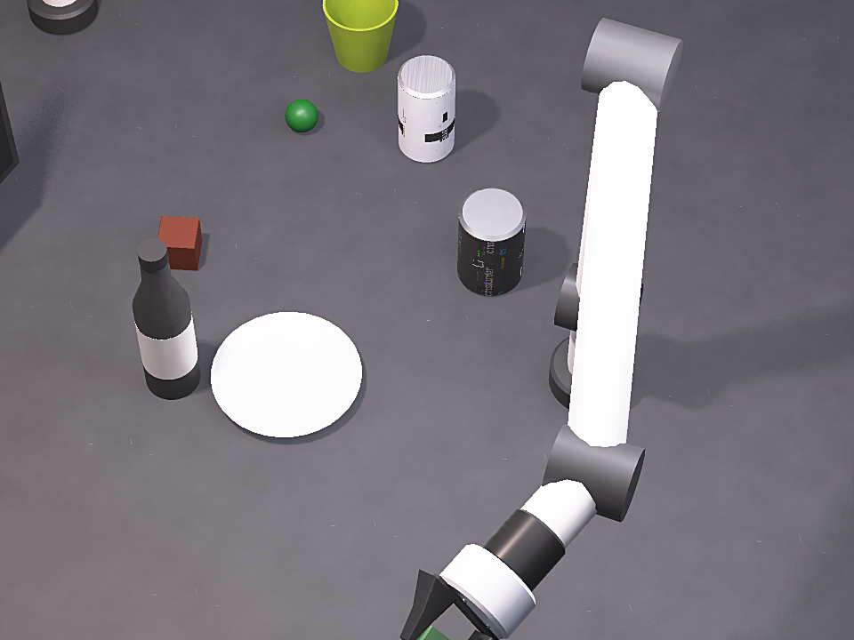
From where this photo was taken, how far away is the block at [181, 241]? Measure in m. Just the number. 2.41
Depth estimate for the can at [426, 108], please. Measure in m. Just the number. 2.44
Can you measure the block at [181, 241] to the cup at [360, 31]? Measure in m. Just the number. 0.34
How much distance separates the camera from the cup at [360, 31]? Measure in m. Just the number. 2.53
